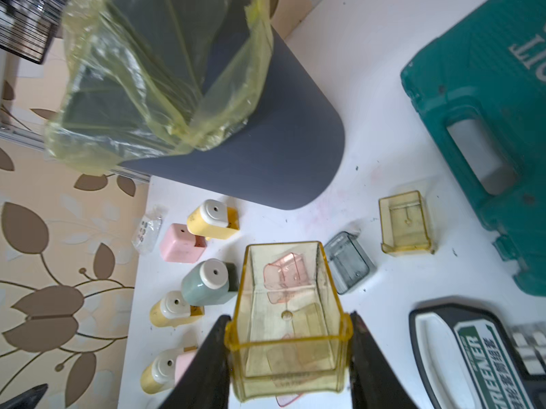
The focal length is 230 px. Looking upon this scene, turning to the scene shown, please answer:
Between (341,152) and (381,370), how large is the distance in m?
0.303

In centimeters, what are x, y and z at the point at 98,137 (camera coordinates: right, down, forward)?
(-12.5, -4.5, 17.5)

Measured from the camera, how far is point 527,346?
16.8 centimetres

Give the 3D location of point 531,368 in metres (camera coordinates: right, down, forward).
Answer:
(0.200, 0.119, 0.164)

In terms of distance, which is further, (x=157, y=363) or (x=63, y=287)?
(x=63, y=287)

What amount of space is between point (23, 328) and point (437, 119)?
0.989 meters

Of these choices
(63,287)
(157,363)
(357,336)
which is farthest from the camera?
(63,287)

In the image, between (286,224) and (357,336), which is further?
(286,224)

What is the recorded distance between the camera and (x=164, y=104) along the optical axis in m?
0.162

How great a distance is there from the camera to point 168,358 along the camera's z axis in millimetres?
433

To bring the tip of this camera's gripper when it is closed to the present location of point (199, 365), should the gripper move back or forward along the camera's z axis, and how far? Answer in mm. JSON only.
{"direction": "back", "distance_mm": 21}

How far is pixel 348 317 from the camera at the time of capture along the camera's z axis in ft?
0.306

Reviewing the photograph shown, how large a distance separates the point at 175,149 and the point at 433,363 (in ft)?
0.944

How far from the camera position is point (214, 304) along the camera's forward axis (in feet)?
1.438

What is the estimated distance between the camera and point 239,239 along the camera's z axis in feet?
1.529

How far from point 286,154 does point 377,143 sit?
13.5cm

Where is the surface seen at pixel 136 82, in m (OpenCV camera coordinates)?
(-0.089, -0.075, 0.156)

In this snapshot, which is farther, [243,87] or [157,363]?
[157,363]

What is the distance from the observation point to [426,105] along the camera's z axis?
0.219 meters

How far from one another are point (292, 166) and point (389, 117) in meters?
0.151

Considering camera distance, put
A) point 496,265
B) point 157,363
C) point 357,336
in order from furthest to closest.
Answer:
point 157,363
point 496,265
point 357,336

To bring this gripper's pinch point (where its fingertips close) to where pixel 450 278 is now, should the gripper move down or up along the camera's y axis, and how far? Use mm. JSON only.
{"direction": "down", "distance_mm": 21}

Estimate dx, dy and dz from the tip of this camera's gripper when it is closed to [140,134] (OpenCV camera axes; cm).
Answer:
(-10.3, -9.7, 7.9)

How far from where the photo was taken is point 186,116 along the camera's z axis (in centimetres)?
17.4

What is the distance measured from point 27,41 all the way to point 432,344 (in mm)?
667

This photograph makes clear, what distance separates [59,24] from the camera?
14.62 inches

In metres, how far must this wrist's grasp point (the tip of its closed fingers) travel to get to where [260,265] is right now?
0.045
